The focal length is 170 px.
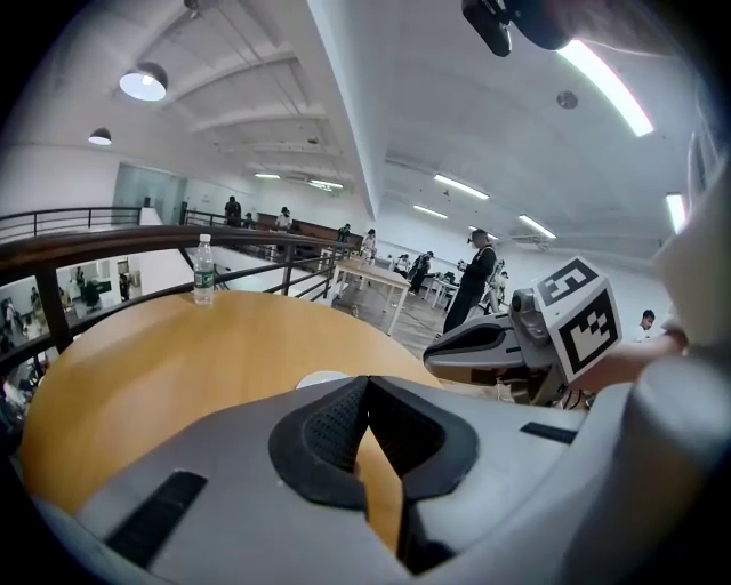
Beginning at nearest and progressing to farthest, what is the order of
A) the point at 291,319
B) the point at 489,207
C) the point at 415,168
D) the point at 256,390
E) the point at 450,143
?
the point at 256,390 < the point at 291,319 < the point at 450,143 < the point at 415,168 < the point at 489,207

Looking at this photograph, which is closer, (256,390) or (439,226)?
(256,390)

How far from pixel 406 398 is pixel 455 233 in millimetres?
6468

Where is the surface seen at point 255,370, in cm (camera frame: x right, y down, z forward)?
(-24.5, 17.3, 31.9)

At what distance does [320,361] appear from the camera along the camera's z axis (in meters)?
0.42

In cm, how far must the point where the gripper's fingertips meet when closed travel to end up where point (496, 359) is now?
11.2

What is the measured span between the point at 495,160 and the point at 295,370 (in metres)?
4.35

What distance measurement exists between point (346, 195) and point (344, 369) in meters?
6.11

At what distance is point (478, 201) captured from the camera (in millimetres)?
4275

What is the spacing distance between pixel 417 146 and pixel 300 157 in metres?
3.57

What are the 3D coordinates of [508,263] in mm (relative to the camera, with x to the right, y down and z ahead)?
(5060, -1026, 5122)

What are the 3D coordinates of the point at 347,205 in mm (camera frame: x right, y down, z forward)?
(-662, -2944, 5450)

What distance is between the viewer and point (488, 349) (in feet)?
0.48

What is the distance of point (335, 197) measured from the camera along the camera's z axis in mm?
5419

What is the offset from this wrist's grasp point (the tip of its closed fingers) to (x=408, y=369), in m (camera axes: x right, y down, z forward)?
(0.117, 0.185, 0.385)

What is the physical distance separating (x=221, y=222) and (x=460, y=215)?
7807 millimetres

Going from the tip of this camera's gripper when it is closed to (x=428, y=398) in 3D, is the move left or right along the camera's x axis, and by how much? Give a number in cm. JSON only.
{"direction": "right", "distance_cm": 2.2}

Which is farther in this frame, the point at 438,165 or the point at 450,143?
the point at 438,165

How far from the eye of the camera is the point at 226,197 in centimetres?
476.0

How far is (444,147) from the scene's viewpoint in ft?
8.85

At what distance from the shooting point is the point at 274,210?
18.247 feet

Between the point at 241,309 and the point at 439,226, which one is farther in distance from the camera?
the point at 439,226

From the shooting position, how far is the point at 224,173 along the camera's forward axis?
4.25 meters

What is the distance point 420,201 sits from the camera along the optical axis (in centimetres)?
533.4

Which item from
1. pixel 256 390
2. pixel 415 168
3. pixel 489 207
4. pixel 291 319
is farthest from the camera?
pixel 489 207

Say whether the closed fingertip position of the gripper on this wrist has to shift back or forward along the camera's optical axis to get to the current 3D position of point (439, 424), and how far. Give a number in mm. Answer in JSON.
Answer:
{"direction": "back", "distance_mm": 56}

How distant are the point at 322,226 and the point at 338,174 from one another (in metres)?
1.84
